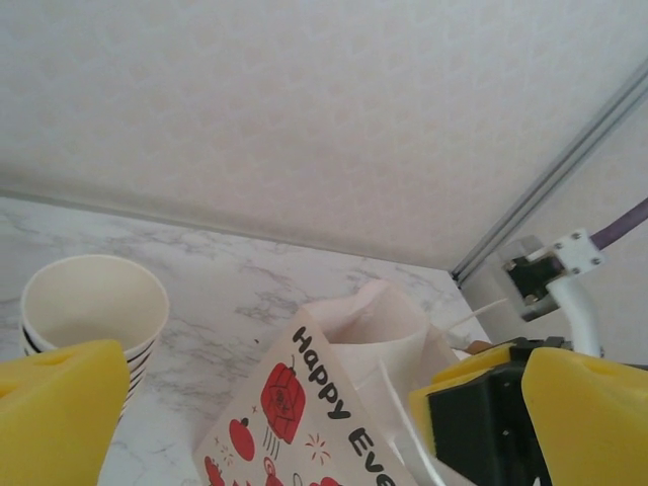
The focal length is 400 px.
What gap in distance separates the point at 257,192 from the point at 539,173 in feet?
1.949

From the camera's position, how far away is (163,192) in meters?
0.643

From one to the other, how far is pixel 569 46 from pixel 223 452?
75.5cm

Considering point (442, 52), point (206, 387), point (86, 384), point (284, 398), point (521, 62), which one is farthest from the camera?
point (521, 62)

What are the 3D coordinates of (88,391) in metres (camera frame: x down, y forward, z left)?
(0.031, 0.081, 0.048)

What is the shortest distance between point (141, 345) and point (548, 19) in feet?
2.270

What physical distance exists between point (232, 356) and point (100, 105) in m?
0.377

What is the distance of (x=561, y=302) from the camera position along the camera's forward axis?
0.625ft

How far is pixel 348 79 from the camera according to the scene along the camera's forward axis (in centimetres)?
57.8

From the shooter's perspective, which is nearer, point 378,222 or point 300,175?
point 300,175

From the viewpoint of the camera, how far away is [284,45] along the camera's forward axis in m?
0.522

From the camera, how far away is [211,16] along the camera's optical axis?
1.569 feet

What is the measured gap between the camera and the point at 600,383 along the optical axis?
7.2cm

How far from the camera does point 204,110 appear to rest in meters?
0.561

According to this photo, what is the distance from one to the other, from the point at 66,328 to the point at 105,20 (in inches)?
14.51

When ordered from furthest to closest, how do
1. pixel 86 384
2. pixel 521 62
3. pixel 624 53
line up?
pixel 624 53, pixel 521 62, pixel 86 384

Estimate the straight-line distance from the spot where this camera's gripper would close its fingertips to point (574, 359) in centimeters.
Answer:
5.3

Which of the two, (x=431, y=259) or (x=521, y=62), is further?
(x=431, y=259)

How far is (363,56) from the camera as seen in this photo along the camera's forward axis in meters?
0.559

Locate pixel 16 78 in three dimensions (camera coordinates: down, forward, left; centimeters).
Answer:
(-19.8, 47.7, 37.1)

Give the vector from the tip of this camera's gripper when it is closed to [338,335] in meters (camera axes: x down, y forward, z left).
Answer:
(0.049, 0.236, -0.012)

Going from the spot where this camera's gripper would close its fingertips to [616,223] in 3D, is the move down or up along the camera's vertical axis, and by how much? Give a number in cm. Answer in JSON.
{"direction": "up", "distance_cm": 3.8}

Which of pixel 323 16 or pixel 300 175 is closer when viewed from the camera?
pixel 323 16

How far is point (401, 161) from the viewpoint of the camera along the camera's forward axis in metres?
0.717

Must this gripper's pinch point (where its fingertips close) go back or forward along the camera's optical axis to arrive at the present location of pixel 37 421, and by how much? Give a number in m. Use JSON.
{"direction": "back", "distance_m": 0.028}

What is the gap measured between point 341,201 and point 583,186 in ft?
1.616

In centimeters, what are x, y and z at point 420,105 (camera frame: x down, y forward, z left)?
(-22.0, 64.1, -15.9)
